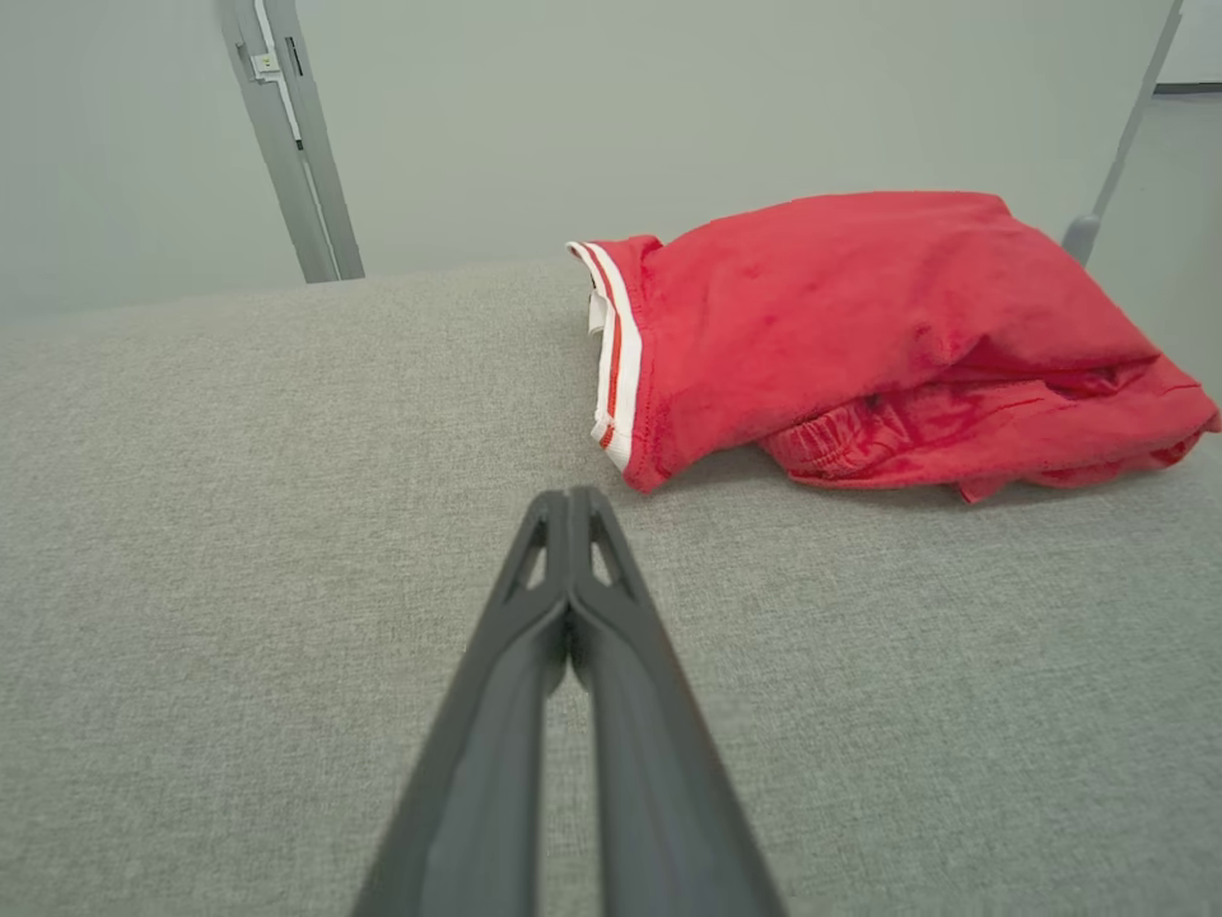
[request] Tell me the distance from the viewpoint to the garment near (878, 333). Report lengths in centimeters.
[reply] 23.5 cm
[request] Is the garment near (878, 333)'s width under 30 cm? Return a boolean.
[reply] true
